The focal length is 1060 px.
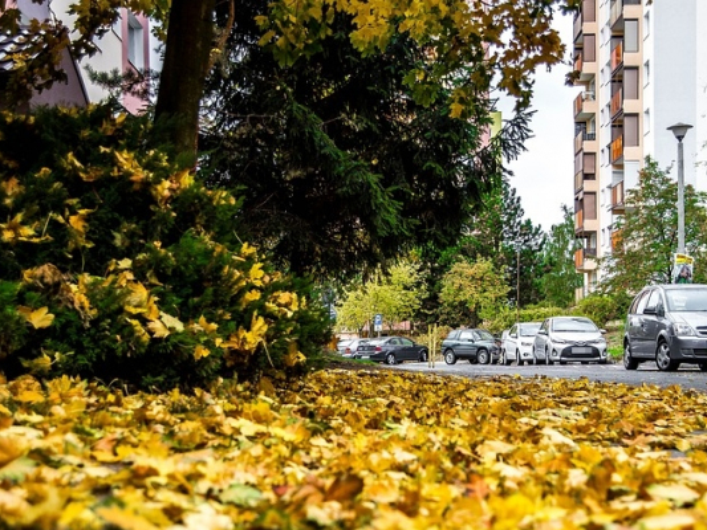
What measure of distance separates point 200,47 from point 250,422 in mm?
5062

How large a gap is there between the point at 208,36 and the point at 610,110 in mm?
59361

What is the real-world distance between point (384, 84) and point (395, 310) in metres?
55.8

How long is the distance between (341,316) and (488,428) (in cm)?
7276

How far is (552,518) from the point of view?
2.54 metres

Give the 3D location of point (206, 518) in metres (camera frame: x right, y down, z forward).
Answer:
(-0.35, 0.60, 2.52)

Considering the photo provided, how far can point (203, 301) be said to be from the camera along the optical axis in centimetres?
658

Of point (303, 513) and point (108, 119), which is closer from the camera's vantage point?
point (303, 513)

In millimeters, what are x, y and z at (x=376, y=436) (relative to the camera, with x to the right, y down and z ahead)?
(97, 736, 4547)

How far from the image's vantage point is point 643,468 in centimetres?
335

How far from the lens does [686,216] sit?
3846cm

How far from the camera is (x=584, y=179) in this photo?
2889 inches

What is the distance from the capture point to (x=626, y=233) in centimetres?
3920

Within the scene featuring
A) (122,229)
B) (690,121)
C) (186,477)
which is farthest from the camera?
(690,121)

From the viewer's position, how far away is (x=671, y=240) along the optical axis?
38235 millimetres

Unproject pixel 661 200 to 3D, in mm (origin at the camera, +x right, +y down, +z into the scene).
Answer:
(11577, -2421, 39518)

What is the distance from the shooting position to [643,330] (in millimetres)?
21257

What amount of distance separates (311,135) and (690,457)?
13.0m

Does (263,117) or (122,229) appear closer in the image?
(122,229)

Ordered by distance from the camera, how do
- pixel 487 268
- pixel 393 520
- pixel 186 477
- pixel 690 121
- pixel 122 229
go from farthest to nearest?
pixel 487 268, pixel 690 121, pixel 122 229, pixel 186 477, pixel 393 520

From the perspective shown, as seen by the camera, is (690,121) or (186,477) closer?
(186,477)

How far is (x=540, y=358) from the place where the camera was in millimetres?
35128

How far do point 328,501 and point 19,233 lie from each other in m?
3.97
